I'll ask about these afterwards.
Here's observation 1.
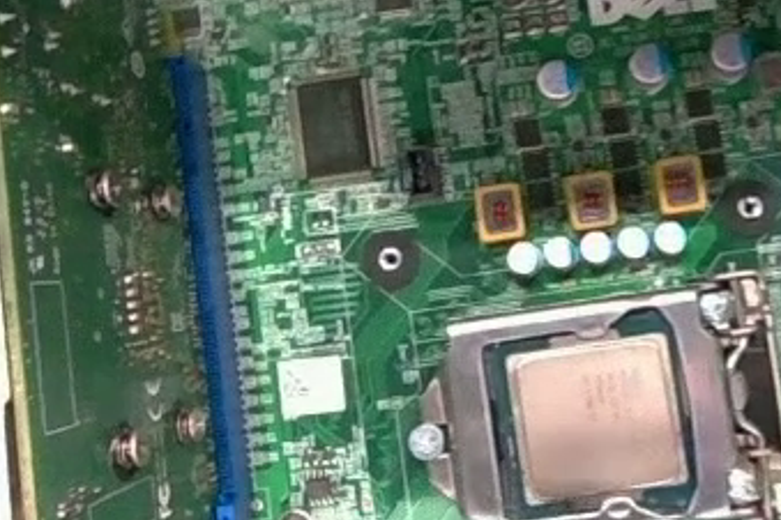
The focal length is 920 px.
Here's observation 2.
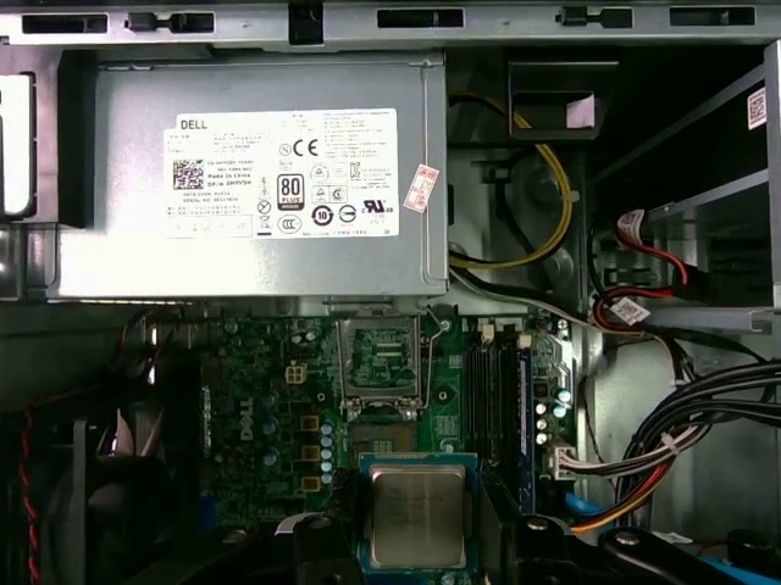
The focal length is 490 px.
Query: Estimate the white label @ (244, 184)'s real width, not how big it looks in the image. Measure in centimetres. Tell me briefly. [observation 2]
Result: Roughly 4.2cm.
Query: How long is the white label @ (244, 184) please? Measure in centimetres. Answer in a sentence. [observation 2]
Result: I'd say 7.7cm.
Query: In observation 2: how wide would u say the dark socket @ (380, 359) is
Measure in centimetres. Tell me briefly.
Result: The dark socket @ (380, 359): about 4.6cm.
